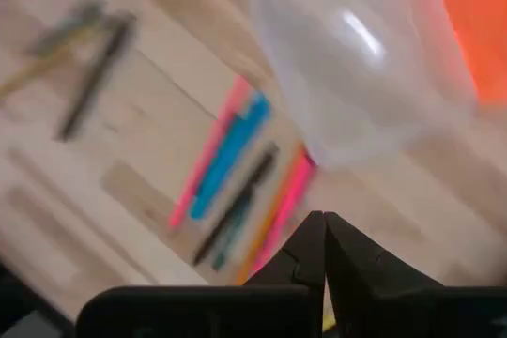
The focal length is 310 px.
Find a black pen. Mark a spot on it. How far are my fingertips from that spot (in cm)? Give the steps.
Where the fingertips would meet: at (323, 223), depth ~ 10.9 cm
Black pen: at (243, 198), depth ~ 28.9 cm
Ahead = object depth - fingertip depth = 28.9 - 10.9 = 18.0 cm
Right of the fingertips ~ -5.8 cm
Down from the fingertips ~ 0.7 cm
Straight-line distance = sqrt(ahead**2 + right**2 + down**2) = sqrt(18.0**2 + (-5.8)**2 + 0.7**2) = 18.9 cm
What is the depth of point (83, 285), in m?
0.321
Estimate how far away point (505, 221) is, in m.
0.267
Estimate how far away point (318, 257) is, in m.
0.070
